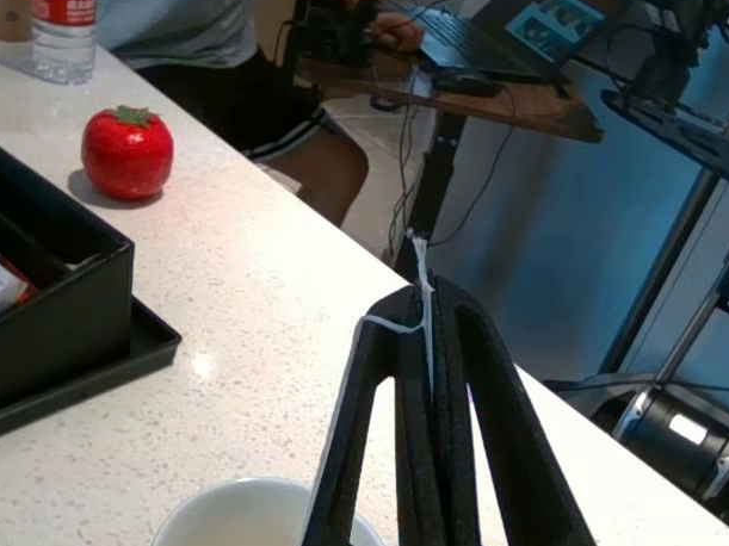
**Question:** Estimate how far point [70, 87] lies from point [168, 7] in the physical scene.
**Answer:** Just about 43.5 centimetres.

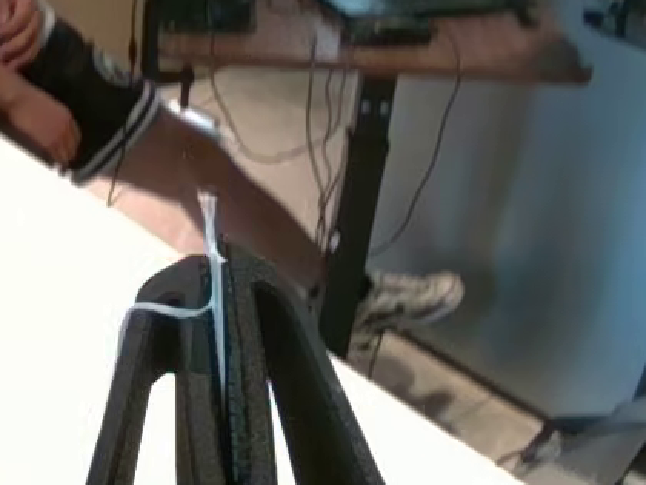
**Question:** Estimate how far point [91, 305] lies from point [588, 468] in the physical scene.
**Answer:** Just about 106.8 centimetres.

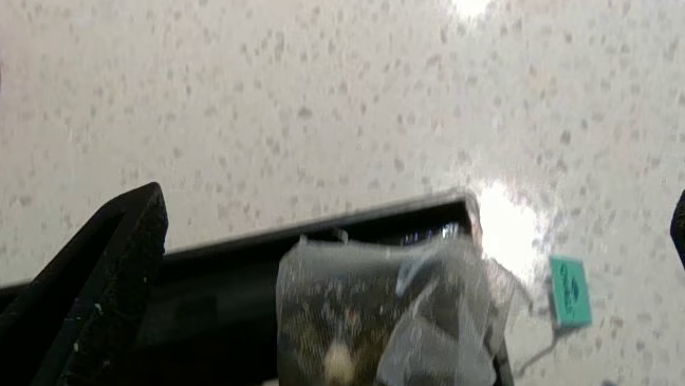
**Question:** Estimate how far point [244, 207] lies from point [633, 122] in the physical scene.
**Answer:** Just about 14.0 centimetres.

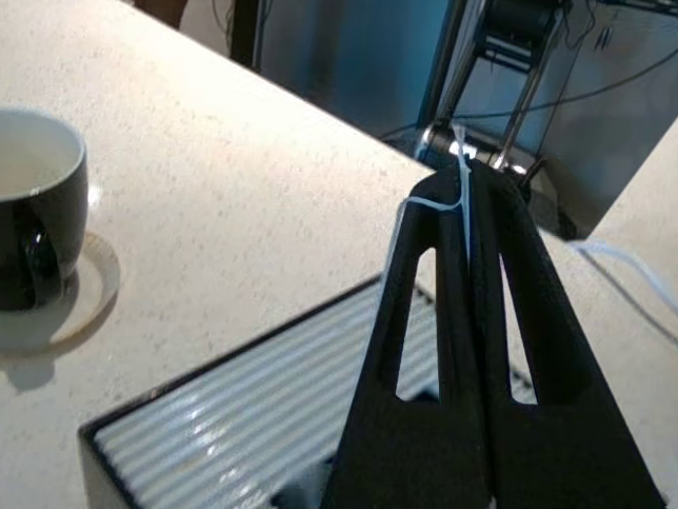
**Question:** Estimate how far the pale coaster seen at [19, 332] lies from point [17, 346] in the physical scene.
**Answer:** Just about 1.1 centimetres.

